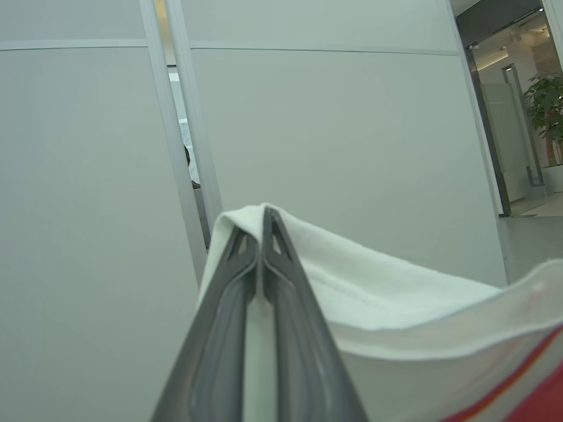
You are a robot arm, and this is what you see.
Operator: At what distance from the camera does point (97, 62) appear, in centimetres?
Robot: 52.0
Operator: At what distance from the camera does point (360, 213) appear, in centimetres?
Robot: 76.8
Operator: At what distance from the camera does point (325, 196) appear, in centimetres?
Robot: 72.8
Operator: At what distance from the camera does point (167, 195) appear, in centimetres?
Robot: 56.6
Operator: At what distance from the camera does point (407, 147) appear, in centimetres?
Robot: 85.3
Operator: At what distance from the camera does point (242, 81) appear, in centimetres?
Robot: 65.4
